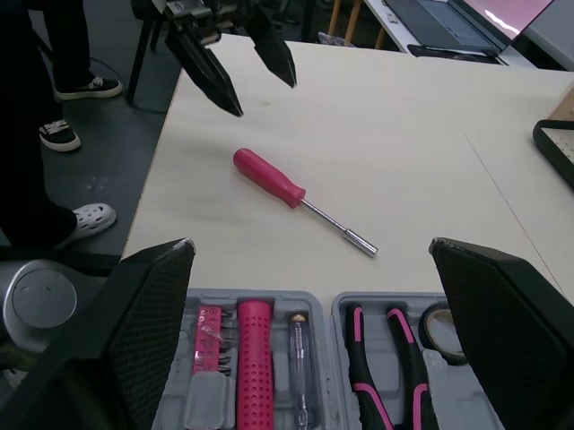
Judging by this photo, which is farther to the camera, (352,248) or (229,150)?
(229,150)

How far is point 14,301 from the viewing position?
295mm

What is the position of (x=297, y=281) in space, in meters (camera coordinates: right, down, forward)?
(0.007, 0.054, 0.293)

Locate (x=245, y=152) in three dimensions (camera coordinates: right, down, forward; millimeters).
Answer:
(-45, -66, 363)

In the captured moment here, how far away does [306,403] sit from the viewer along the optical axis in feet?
0.72

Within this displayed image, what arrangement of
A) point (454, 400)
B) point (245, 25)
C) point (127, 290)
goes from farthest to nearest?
point (245, 25)
point (454, 400)
point (127, 290)

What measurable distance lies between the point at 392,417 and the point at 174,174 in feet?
0.94

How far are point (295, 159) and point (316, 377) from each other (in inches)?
9.36

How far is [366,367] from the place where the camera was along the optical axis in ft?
0.76

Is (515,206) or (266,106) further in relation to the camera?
(266,106)

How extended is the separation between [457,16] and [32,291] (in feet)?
4.14

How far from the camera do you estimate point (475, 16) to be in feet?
3.40

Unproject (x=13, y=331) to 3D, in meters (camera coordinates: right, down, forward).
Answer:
(-0.230, 0.097, 0.291)

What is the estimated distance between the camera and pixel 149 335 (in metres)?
0.07

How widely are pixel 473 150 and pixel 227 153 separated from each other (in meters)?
0.32

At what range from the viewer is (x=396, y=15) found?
1028 millimetres

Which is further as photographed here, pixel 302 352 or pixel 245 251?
pixel 245 251

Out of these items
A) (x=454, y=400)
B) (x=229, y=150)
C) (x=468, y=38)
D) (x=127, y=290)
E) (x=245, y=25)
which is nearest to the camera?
(x=127, y=290)

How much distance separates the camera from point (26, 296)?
11.97 inches

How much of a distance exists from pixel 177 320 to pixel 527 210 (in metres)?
0.42

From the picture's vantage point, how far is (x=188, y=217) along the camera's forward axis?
325 millimetres

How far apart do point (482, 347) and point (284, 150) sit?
0.34 metres

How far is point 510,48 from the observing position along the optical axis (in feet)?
3.28
